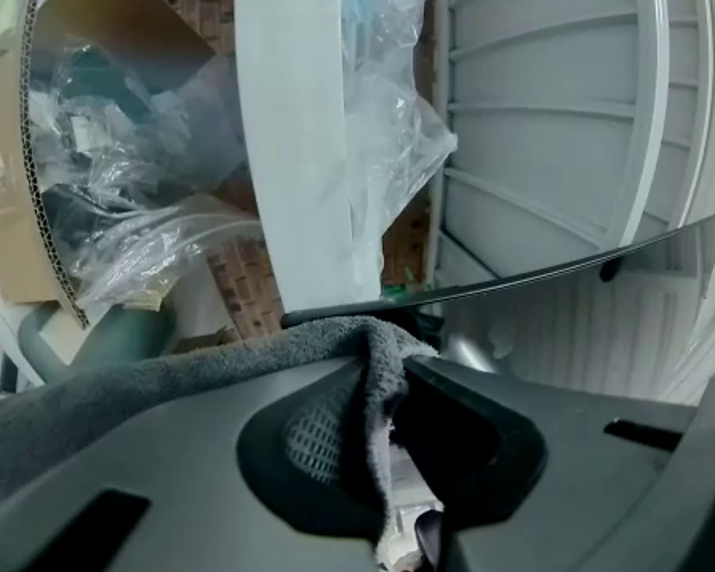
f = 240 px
Input: Compared to pixel (552, 66), how much farther from the lens is pixel (487, 82)?
Output: 17.2 cm.
Input: How far would I have to move to get from the white upright panel @ (296, 71) to pixel (242, 82) in a straight line?
Output: 2.7 cm.
Input: What is the distance between the camera and the white upright panel @ (296, 71)?
Output: 8.7 cm.
